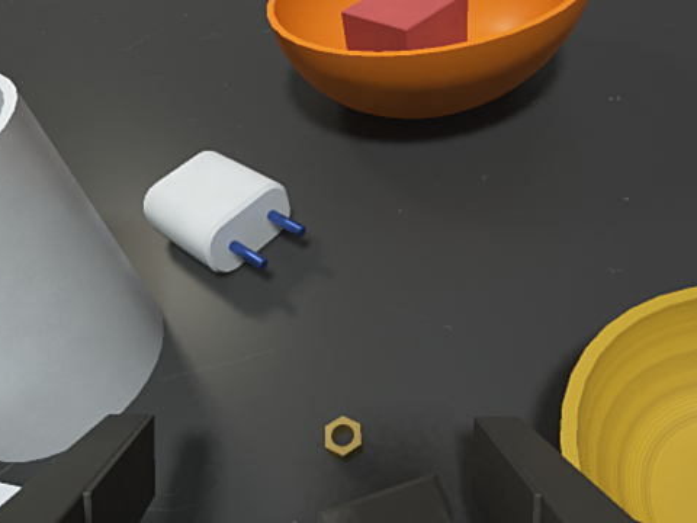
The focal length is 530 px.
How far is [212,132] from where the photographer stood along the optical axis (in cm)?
26.6

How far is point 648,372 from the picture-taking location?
133 millimetres

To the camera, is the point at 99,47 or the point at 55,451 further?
the point at 99,47

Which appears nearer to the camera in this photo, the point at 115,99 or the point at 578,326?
the point at 578,326

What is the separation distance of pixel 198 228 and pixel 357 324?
2.54 inches

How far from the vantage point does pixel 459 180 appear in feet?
0.699

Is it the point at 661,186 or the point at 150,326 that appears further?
the point at 661,186

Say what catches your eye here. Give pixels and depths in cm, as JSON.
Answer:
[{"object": "bowl", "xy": [424, 70], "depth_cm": 19.2}, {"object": "nut", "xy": [339, 429], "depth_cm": 14.6}, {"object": "plug", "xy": [219, 211], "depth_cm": 18.5}, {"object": "cube", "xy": [404, 25], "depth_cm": 21.5}]

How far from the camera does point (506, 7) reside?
0.271 m

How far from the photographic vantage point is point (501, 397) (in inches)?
5.87

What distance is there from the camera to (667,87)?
0.234m

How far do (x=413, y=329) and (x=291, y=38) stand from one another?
12.6 centimetres

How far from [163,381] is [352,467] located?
6.8 cm

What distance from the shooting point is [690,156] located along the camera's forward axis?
20.3 cm

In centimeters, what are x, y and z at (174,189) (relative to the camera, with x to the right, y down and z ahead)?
(-6.5, -2.7, 19.8)

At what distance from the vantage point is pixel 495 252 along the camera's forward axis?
7.29 inches

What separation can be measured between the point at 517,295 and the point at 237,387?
0.093 metres

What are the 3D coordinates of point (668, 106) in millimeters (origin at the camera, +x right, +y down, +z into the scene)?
(132, -64, 225)
